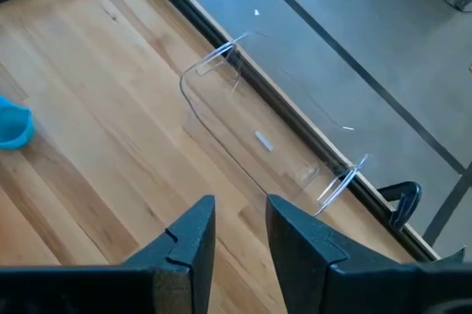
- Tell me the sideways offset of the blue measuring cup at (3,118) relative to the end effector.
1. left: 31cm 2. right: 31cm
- 1
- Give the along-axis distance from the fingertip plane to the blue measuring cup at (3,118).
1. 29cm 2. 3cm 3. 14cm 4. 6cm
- 1
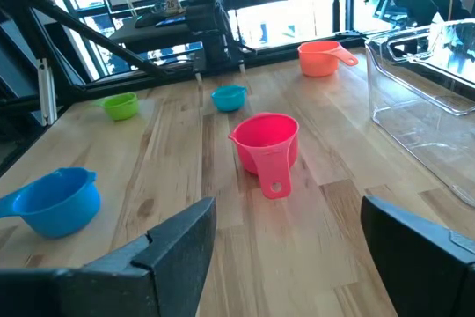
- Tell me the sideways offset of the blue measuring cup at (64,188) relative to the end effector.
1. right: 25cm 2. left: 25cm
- 2
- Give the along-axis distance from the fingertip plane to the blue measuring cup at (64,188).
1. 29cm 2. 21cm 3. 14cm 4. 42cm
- 2
